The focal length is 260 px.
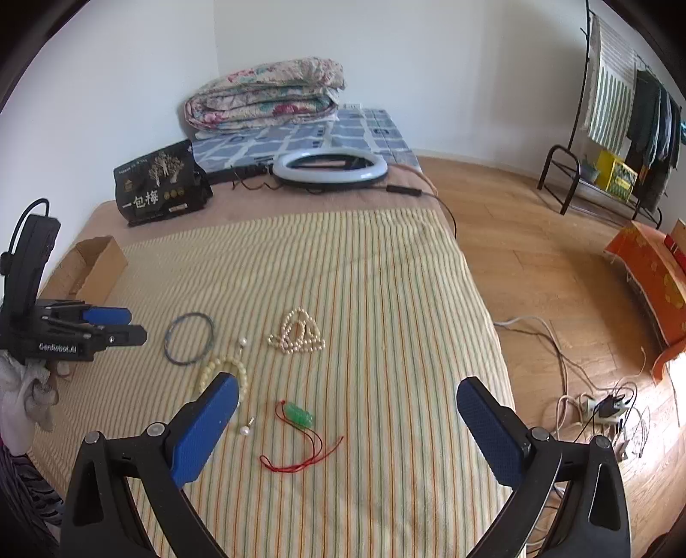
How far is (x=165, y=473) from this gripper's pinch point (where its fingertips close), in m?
0.097

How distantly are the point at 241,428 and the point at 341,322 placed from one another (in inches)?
5.88

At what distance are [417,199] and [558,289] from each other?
74.0 cm

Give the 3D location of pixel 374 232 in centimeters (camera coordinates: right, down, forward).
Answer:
(4.5, -9.7, 37.9)

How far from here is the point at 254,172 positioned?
1.781 ft

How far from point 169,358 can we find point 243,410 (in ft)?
0.374

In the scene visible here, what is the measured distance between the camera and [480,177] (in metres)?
1.347

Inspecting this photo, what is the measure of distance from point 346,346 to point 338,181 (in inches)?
12.66

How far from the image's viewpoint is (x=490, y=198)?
116.5 cm

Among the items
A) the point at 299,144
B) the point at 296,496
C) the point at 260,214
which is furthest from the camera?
the point at 299,144

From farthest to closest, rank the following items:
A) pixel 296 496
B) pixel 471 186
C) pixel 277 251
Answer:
pixel 471 186, pixel 277 251, pixel 296 496

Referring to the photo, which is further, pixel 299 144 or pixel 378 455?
pixel 299 144

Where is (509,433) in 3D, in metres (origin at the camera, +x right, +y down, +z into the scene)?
(0.050, 0.041, 0.061)

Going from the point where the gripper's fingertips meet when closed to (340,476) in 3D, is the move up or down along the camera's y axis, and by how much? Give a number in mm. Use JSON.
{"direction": "down", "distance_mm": 109}

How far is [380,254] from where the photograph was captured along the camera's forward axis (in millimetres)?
348

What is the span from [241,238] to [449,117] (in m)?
1.605

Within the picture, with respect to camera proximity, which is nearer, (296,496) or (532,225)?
(296,496)

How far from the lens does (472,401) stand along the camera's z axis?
8.6cm

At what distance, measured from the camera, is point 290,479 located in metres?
0.179

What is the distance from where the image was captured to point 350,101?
1263 millimetres

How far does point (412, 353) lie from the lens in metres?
0.255

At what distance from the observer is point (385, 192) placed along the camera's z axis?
476 millimetres

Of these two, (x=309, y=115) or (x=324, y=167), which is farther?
(x=309, y=115)

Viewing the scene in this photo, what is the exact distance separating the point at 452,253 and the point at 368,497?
1.061 ft

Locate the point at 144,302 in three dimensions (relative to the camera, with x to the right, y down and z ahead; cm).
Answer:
(-28.7, 0.7, 29.9)

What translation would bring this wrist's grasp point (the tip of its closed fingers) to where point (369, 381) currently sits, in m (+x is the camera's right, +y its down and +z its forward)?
(0.022, 0.041, 0.108)

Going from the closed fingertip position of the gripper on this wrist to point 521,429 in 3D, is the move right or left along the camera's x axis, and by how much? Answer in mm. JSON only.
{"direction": "right", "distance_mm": 54}
